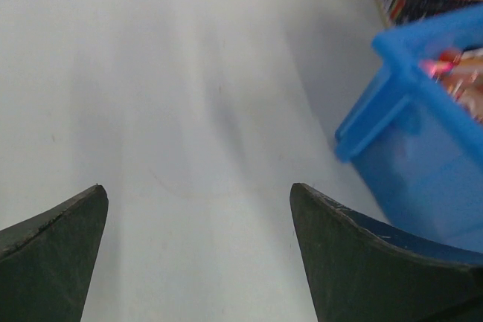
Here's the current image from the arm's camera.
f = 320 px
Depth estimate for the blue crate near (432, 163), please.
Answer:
20.0 cm
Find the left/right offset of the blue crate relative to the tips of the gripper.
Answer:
right: 14.9 cm
